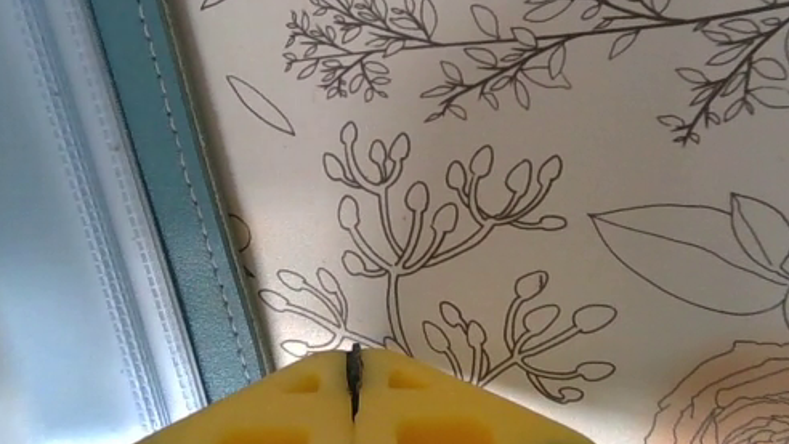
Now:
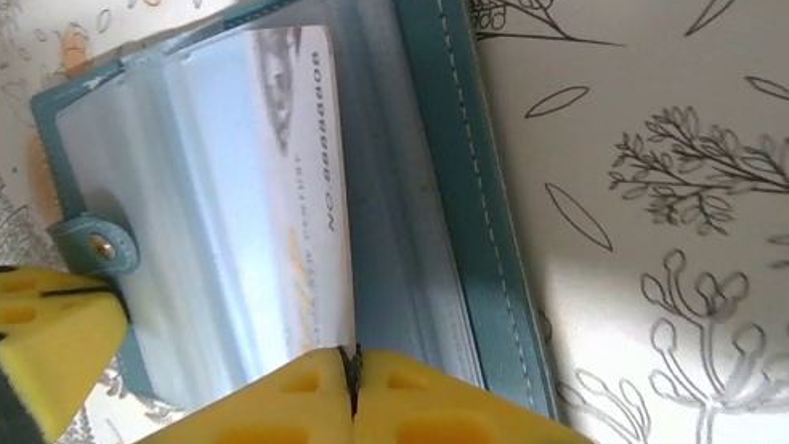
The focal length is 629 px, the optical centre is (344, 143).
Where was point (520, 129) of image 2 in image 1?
[198, 22]
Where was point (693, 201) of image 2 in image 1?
[357, 69]
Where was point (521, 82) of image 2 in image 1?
out of view
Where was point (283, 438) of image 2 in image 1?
on the gripper
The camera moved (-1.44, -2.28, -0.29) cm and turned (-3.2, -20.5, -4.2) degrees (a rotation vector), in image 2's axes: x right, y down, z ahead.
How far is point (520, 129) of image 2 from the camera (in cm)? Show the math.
Same point in image 1: (198, 22)
Lens distortion: small
Without the rotation = (198, 22) rotated by (3.2, 20.5, 4.2) degrees = (436, -15)
Disparity in y = -15 - 129 = -144 px
Pixels from centre = -15 - 143 = -158 px
Depth = (focal length * move down - pixels from centre * move ahead) / disparity = (629 * (-2.28) - (-158) * (-0.29)) / (-144) = (-1434.12 - 45.82) / (-144) = -1479.94 / (-144) = 10.3 cm
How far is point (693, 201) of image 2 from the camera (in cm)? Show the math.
Same point in image 1: (357, 69)
Lens distortion: small
Without the rotation = (357, 69) rotated by (3.2, 20.5, 4.2) degrees = (603, 36)
Disparity in y = 36 - 201 = -165 px
Pixels from centre = 36 - 143 = -107 px
Depth = (focal length * move down - pixels from centre * move ahead) / disparity = (629 * (-2.28) - (-107) * (-0.29)) / (-165) = (-1434.12 - 31.03) / (-165) = -1465.15 / (-165) = 8.9 cm
